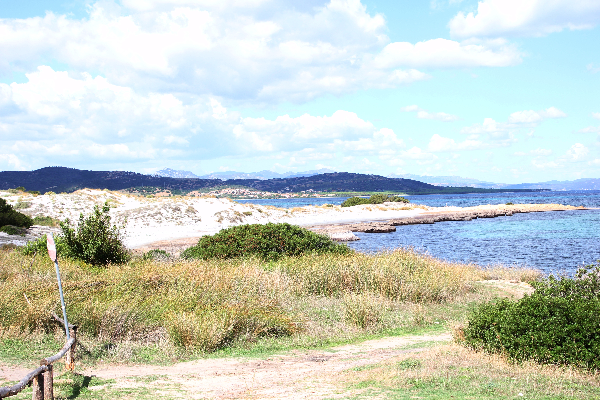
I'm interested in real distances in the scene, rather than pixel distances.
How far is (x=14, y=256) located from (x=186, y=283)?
6541mm

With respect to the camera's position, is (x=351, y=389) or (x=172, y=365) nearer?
(x=351, y=389)

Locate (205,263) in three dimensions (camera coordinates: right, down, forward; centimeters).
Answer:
(-261, 175, 1153)

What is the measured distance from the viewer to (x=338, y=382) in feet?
16.9

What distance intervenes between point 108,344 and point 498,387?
5852mm

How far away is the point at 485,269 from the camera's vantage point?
17.2 metres

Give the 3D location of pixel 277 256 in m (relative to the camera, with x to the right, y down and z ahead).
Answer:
(-0.72, 1.84, 13.52)

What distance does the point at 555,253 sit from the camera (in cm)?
2347

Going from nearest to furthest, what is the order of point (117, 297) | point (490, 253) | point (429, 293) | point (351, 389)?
point (351, 389), point (117, 297), point (429, 293), point (490, 253)

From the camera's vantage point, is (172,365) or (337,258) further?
(337,258)

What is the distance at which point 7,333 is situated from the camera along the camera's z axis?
678 centimetres

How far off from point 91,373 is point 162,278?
3.66 meters

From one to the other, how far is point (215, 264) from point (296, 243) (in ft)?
10.9

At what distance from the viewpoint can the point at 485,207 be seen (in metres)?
74.2

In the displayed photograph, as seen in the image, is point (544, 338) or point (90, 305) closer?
point (544, 338)

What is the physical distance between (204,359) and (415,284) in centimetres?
648

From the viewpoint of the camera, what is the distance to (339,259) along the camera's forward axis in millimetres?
12992

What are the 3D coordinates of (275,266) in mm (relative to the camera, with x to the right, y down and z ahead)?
(-691, 1882, 11852)

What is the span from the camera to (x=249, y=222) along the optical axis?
1624 inches

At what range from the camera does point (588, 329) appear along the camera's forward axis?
517 cm

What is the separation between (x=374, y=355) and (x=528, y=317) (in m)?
2.32

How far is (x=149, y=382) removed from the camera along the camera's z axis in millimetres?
5406

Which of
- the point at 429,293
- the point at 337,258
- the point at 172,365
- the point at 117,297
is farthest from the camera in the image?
the point at 337,258
